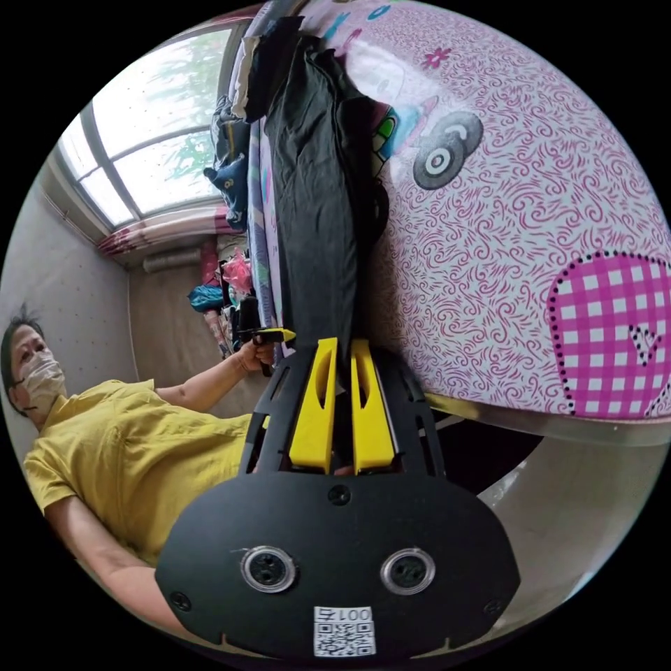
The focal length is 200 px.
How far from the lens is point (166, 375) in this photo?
2188 millimetres

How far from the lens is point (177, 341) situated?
225.2 cm

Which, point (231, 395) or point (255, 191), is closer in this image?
point (255, 191)

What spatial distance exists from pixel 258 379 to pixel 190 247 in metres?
2.17

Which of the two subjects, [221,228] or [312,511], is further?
[221,228]

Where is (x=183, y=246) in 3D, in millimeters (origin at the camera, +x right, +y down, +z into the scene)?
(-2175, -1354, 2076)

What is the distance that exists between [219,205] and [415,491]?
8.986 ft

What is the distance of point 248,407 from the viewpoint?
2594mm

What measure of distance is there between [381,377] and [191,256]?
125.03 inches

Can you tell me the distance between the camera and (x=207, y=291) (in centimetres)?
202.4

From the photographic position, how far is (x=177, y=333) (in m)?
2.25

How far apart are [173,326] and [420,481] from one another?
3.21 m

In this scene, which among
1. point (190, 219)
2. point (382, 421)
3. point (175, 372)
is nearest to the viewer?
point (382, 421)

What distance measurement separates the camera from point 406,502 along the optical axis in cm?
4.1

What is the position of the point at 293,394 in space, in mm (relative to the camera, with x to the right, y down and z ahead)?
(-19, 22, 81)

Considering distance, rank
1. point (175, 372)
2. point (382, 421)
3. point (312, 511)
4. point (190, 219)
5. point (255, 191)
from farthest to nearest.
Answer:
point (175, 372)
point (190, 219)
point (255, 191)
point (382, 421)
point (312, 511)

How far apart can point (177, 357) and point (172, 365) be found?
0.491 ft

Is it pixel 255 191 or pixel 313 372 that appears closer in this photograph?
pixel 313 372

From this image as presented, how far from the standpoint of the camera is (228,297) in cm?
176.3

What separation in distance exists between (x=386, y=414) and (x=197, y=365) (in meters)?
3.05

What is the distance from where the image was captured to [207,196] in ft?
5.58

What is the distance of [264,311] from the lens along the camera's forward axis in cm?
72.6

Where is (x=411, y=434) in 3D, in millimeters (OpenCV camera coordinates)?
(27, 34, 65)
